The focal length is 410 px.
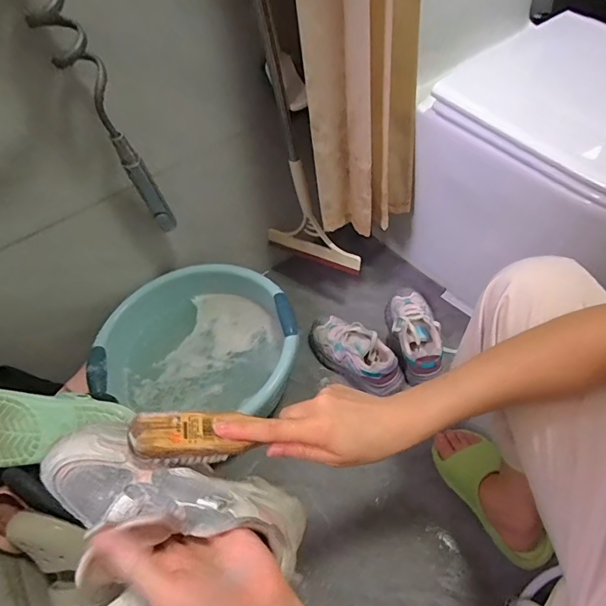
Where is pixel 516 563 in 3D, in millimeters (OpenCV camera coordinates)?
(353, 431, 591)

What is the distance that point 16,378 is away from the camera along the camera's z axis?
0.83 meters

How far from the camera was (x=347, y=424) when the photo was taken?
0.35 m

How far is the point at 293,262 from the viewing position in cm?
107.1

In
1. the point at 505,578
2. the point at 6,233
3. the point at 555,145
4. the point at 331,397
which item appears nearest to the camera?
the point at 331,397

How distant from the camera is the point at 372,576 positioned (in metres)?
0.63

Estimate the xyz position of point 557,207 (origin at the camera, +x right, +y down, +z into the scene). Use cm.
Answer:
(38.5, -14.0, 59.7)

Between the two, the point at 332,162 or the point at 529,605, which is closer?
the point at 529,605

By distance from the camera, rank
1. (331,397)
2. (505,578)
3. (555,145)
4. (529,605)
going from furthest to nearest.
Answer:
(555,145) → (505,578) → (529,605) → (331,397)

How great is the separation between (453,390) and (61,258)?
0.72m

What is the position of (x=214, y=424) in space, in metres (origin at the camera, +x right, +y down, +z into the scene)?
(-0.070, 0.102, 0.342)

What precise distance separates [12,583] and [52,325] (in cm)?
43.4

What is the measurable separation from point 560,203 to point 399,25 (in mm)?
341

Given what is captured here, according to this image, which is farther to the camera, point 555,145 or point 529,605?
point 555,145

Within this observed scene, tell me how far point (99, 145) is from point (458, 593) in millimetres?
901

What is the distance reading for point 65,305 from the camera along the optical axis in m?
0.85

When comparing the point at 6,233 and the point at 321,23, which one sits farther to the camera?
the point at 6,233

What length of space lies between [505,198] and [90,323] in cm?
81.1

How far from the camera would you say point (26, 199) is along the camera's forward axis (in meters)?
0.71

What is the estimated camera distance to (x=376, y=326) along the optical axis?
0.94 metres

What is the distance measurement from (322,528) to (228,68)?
0.81m

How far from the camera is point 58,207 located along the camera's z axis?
2.442 feet

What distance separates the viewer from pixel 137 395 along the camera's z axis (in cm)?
80.1
